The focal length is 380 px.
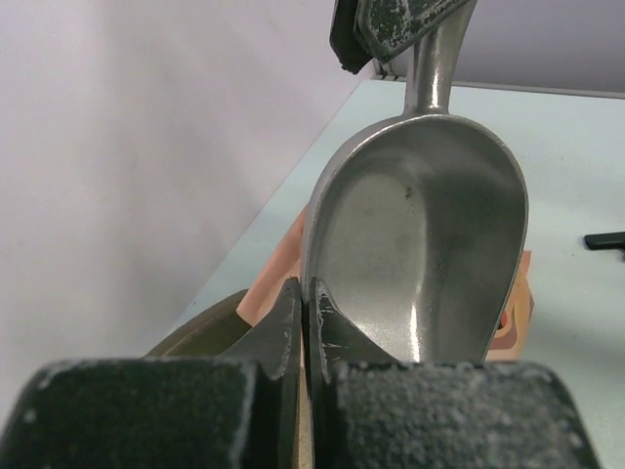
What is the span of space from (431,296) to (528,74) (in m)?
0.671

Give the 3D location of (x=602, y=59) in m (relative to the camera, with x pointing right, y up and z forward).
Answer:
(0.448, 0.279, 0.591)

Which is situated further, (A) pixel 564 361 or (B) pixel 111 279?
(B) pixel 111 279

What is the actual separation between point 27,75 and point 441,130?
0.426 meters

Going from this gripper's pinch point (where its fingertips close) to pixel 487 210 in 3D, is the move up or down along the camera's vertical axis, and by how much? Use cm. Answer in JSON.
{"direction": "up", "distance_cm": 2.8}

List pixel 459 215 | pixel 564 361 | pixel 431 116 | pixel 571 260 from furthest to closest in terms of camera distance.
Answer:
pixel 571 260, pixel 564 361, pixel 459 215, pixel 431 116

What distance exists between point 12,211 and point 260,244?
333 mm

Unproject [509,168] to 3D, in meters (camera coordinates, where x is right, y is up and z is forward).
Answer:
(0.069, 0.025, 0.135)

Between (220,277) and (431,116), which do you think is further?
(220,277)

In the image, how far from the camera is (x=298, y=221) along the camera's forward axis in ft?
0.834

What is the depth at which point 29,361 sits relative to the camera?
17.75 inches

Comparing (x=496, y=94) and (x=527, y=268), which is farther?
(x=496, y=94)

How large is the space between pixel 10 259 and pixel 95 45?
248mm

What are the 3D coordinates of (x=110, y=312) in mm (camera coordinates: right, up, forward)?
(-278, -101, 514)

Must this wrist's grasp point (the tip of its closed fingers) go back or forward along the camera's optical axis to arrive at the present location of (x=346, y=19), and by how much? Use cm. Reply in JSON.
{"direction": "back", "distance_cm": 3.1}

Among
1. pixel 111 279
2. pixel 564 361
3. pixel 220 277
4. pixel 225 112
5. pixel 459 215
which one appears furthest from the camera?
pixel 220 277

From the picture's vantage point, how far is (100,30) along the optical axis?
0.409 metres

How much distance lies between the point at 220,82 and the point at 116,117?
15.8 cm

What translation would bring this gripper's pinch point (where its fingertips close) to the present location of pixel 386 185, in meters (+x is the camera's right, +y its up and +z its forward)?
(0.031, 0.039, 0.009)

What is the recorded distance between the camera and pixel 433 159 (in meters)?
0.148

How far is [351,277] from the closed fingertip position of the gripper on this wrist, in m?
0.023

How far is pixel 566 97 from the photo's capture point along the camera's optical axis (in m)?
0.589

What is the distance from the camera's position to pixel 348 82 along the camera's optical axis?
0.766 meters

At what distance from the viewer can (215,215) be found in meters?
0.604

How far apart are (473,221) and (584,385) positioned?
0.335 m

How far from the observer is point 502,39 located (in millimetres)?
652

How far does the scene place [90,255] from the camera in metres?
0.471
